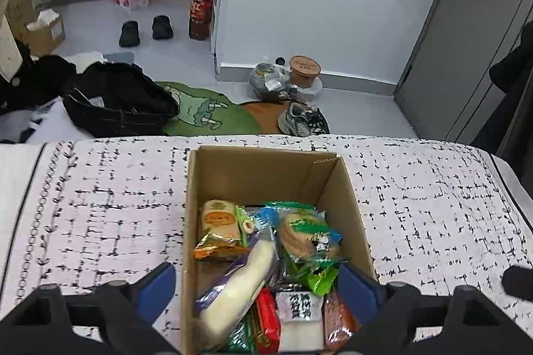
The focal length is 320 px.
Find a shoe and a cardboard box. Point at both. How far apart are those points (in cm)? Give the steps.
Shoe: at (300, 120), depth ≈ 108.7 cm
Cardboard box: at (239, 175), depth ≈ 34.0 cm
Offset across the image ≈ 29.1 cm
Depth offset = 108.7 − 34.0 = 74.7 cm
Distance = √(offset across the image² + depth offset²) = √(29.1² + 74.7²) = 80.2 cm
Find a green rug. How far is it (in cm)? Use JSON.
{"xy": [206, 112], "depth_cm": 120.9}
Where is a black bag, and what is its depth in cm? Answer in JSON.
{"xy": [112, 99], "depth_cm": 88.0}
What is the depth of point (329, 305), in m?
0.281
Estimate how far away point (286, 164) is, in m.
0.331
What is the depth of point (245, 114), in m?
1.226
